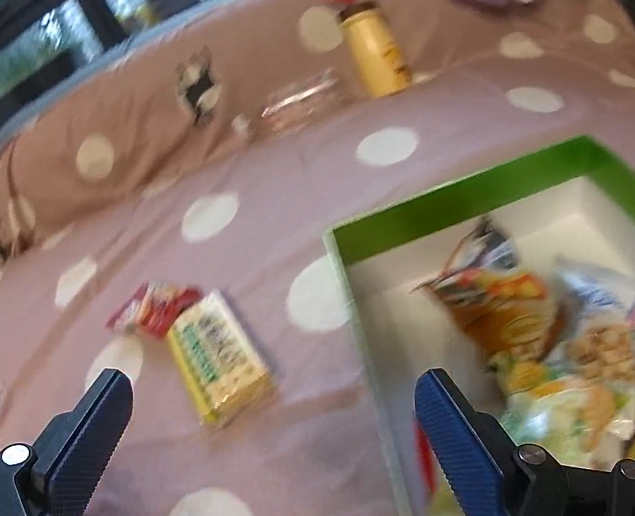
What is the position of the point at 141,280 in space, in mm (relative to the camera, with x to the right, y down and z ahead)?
(-184, 24, 388)

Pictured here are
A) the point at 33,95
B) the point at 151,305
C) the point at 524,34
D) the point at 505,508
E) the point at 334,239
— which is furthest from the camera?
the point at 33,95

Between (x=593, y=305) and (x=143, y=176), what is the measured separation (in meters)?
0.609

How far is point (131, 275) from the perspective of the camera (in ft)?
1.308

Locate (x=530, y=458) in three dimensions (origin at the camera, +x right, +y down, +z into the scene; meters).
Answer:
(0.047, 0.043, 0.069)

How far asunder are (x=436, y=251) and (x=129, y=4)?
1.254 m

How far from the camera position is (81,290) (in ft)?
1.320

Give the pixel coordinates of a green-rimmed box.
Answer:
[618, 172]

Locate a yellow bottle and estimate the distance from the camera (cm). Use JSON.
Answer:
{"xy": [371, 47], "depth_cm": 49.2}

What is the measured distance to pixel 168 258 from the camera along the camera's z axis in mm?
399

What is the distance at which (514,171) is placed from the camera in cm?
23.6

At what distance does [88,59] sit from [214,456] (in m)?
1.299

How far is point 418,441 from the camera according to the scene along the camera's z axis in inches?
7.79

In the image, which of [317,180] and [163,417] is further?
[317,180]

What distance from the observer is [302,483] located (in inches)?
8.02

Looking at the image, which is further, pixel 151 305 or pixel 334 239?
pixel 151 305

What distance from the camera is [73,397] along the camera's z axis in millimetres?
301

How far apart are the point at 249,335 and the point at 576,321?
8.91 inches

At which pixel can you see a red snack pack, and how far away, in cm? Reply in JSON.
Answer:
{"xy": [153, 307], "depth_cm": 32.1}

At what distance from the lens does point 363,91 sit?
0.529m

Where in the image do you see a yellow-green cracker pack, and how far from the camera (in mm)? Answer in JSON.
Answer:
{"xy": [217, 354], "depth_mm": 270}
